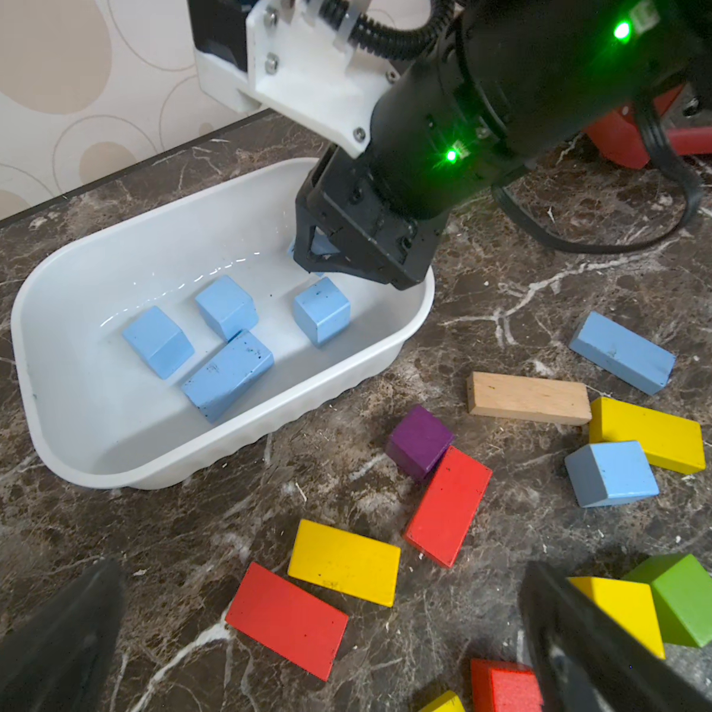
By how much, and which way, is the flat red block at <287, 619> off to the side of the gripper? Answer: From here, 0.019 m left.
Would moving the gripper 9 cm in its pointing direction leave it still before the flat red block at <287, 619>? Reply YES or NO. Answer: NO
